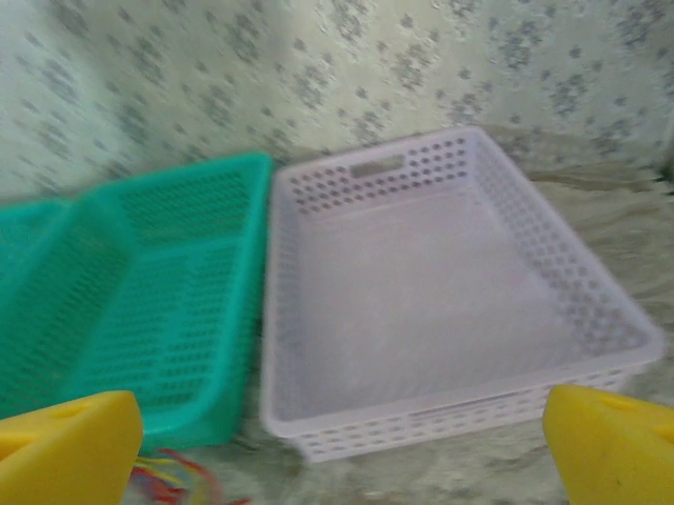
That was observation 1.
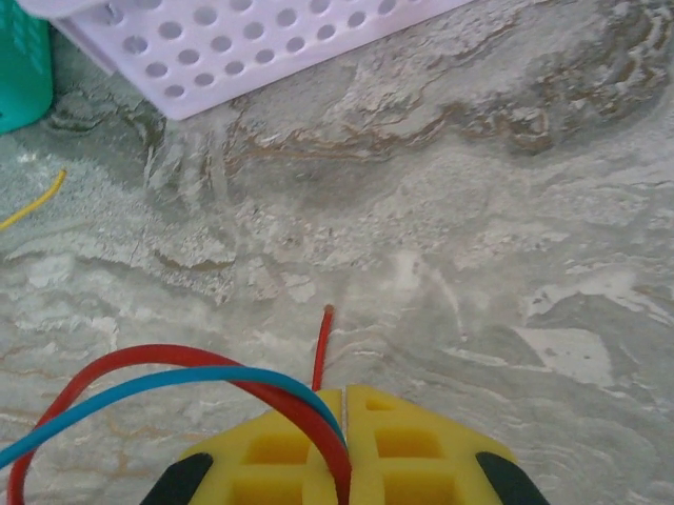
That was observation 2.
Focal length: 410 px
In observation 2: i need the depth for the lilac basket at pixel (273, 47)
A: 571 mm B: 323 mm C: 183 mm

C

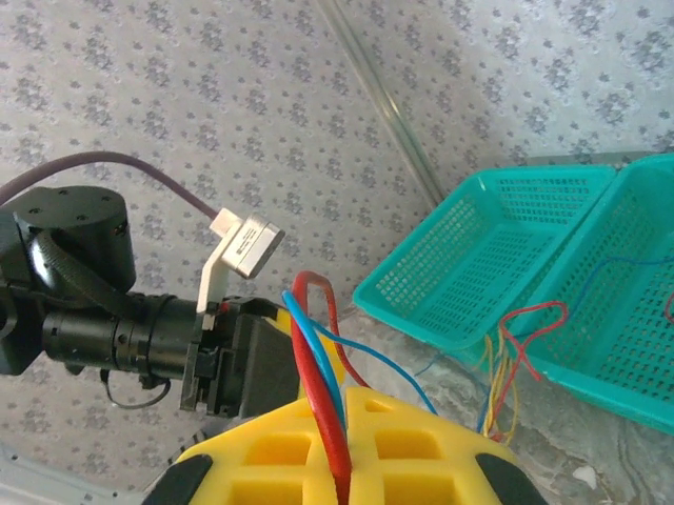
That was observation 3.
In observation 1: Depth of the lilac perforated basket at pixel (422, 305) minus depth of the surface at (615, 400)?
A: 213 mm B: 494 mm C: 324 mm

C

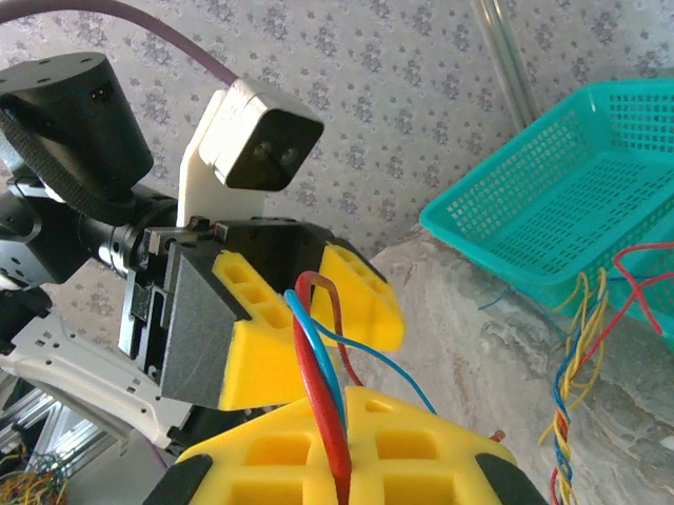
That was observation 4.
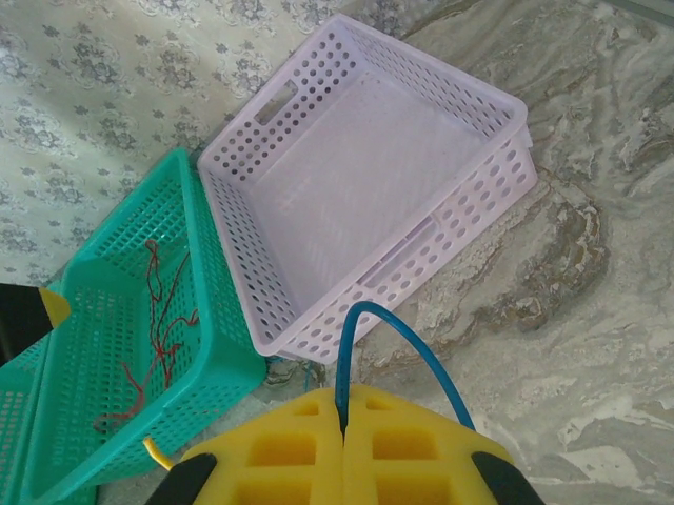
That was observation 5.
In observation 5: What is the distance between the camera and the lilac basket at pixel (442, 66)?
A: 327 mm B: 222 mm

A

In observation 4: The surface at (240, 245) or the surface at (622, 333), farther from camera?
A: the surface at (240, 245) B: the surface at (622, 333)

B

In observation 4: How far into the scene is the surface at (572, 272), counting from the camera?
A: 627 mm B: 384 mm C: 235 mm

B

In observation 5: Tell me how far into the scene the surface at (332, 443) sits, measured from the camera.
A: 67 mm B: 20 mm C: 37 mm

A

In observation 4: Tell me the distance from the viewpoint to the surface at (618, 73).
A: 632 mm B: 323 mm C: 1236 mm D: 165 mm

A

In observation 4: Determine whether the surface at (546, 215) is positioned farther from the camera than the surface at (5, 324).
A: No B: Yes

B

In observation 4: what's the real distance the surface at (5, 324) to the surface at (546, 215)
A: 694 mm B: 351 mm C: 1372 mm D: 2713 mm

A

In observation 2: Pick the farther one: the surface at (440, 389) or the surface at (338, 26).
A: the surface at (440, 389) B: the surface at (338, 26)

B

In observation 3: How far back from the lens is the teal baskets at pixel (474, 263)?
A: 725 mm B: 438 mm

A

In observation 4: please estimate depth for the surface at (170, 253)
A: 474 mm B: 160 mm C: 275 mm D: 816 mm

B

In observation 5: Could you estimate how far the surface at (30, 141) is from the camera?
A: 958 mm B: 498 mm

B

